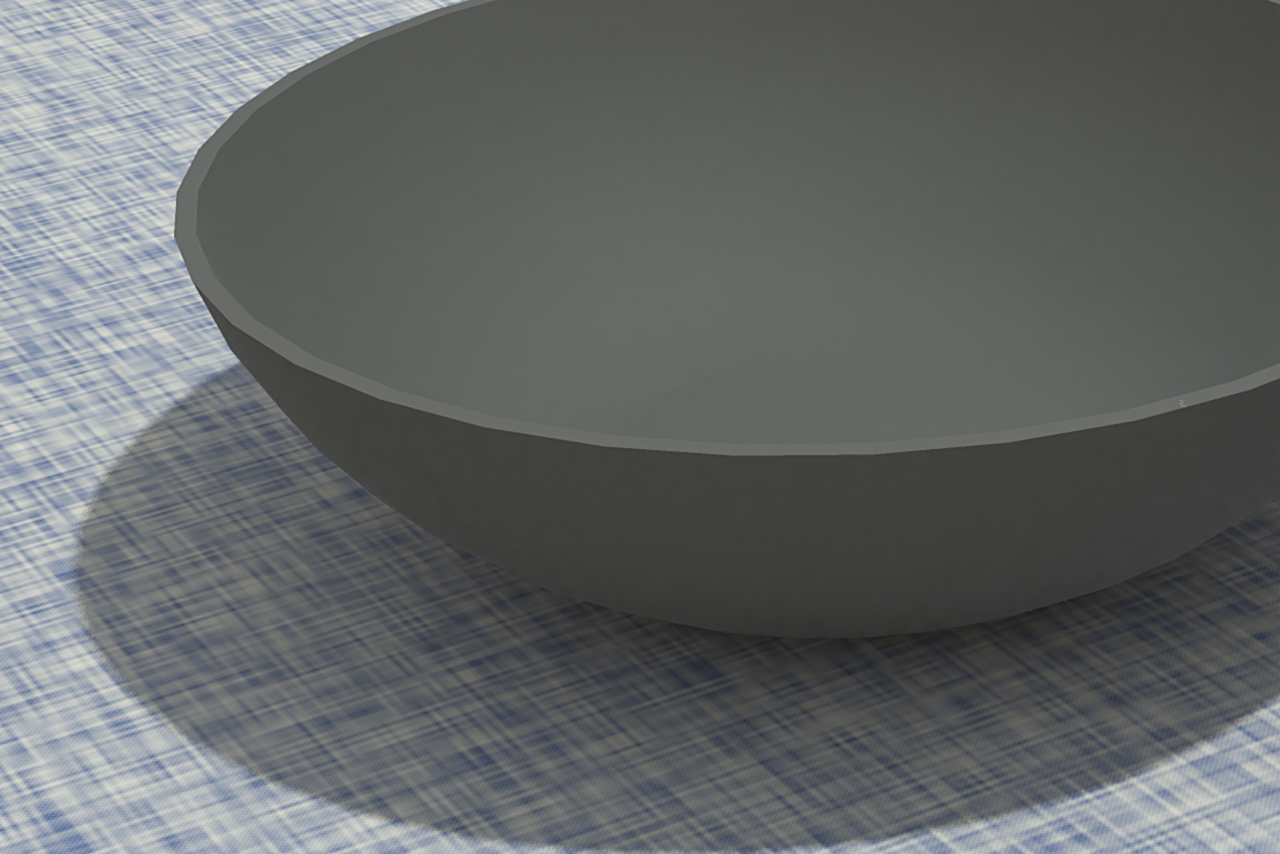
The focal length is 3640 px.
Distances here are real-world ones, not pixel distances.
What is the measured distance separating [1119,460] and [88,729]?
0.467 feet

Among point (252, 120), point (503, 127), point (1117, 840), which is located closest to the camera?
point (1117, 840)

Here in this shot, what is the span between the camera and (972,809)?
0.451 m

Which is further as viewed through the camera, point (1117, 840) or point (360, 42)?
point (360, 42)

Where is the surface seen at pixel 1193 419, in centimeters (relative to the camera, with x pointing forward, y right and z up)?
(43.3, 6.6, 0.1)

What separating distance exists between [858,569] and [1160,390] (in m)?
0.112

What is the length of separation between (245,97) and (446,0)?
0.199ft

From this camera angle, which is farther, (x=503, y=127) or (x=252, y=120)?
(x=503, y=127)

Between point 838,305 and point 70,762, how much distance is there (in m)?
0.158

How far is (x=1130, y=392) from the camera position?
541 millimetres

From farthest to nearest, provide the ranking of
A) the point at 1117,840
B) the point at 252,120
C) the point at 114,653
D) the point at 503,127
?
the point at 503,127 > the point at 252,120 > the point at 114,653 > the point at 1117,840

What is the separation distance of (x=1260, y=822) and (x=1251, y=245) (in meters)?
0.127

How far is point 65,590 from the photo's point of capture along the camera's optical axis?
0.515 m

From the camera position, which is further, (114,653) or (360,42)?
(360,42)

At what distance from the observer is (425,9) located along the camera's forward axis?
726mm

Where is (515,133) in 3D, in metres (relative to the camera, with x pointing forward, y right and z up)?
(0.573, -0.020, 0.046)

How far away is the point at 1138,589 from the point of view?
49.9cm

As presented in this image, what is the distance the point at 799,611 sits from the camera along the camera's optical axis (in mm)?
455

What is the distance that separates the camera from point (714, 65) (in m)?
0.585

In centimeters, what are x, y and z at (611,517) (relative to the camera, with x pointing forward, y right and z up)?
(44.0, -0.3, -1.1)

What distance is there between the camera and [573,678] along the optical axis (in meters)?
0.485

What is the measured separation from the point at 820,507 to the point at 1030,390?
12.2 centimetres

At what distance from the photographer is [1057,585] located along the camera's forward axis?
1.500 ft
